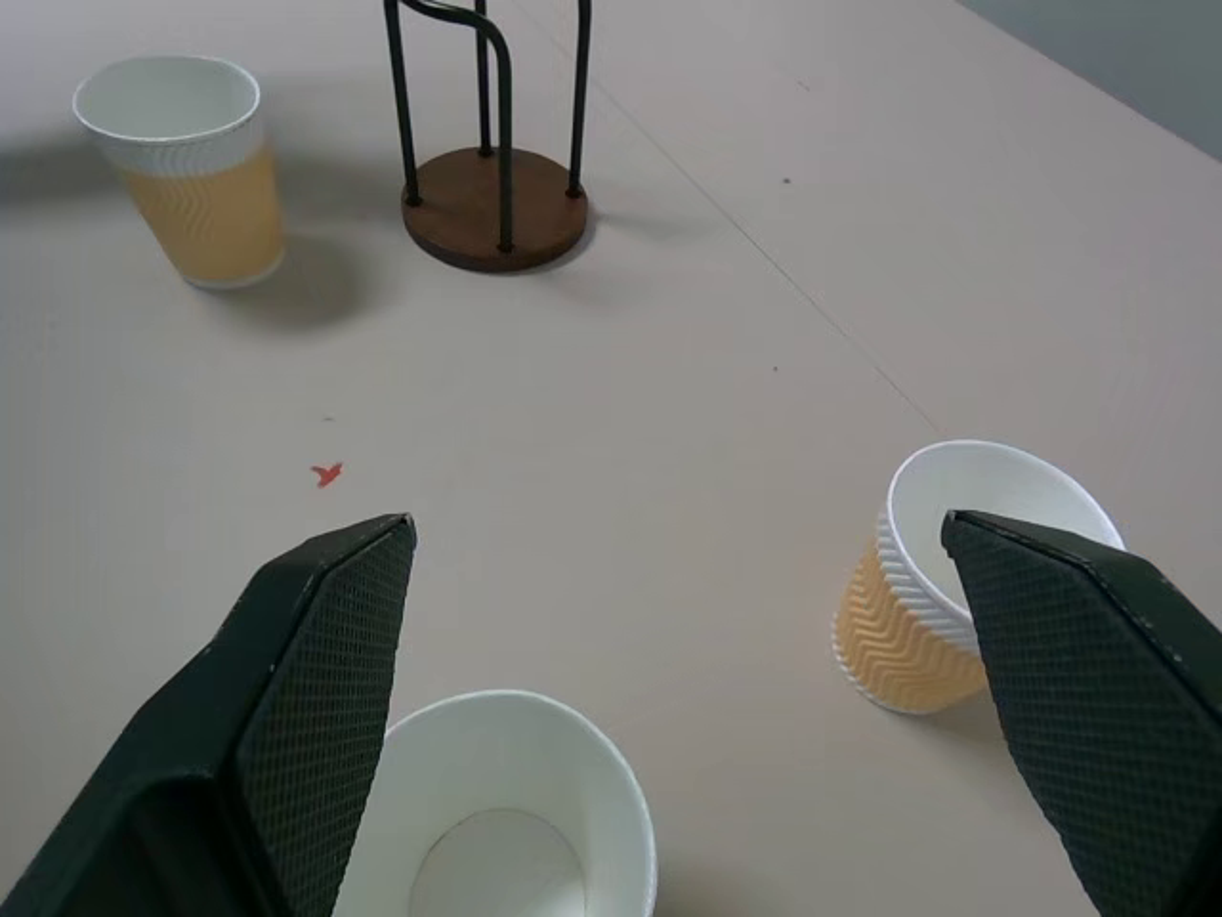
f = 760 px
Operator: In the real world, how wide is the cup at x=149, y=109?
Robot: 6.8 cm
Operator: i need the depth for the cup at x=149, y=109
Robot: 34.2 cm
